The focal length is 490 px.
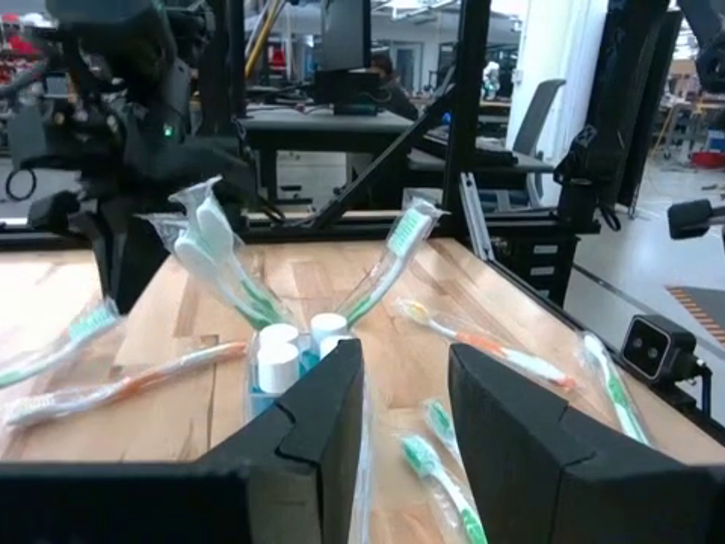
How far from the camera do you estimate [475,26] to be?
27.40 inches

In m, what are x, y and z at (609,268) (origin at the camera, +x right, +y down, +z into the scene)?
(1.537, -0.023, 3.035)

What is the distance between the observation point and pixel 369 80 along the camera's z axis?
1.25m

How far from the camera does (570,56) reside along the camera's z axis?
2.97 metres

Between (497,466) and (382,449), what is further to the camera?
(382,449)

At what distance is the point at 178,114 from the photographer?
1.132 ft

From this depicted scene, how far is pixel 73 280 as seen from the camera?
1.934 ft

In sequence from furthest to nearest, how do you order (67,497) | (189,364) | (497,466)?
1. (189,364)
2. (497,466)
3. (67,497)

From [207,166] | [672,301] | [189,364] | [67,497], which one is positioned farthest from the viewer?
[672,301]

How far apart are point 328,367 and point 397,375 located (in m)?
0.36

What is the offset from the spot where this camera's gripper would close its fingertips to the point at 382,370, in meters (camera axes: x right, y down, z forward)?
(0.008, 0.069, 0.331)

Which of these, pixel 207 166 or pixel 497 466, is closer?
pixel 497 466

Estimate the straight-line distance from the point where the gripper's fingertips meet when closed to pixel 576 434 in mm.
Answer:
48

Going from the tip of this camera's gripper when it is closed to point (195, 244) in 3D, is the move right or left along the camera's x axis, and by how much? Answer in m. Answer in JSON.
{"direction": "left", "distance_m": 0.096}

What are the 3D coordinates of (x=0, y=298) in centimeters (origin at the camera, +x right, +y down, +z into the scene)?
(-40.0, 2.9, 53.5)

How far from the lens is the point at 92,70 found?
0.995 feet

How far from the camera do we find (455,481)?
1.047 ft

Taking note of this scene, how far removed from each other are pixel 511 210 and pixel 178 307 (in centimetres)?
59.2

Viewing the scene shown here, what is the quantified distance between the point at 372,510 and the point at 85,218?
275mm

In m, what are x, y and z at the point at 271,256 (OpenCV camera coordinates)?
(-0.131, -0.023, 0.702)

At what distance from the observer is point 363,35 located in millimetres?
1181

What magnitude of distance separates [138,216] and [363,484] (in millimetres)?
233

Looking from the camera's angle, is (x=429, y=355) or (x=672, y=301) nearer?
(x=429, y=355)

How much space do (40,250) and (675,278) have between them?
3.23 metres

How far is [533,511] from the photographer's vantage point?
0.214 ft

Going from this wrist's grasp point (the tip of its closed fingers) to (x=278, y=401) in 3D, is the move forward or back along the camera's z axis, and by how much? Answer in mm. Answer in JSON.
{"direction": "back", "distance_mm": 34}

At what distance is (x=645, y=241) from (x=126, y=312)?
12.686ft
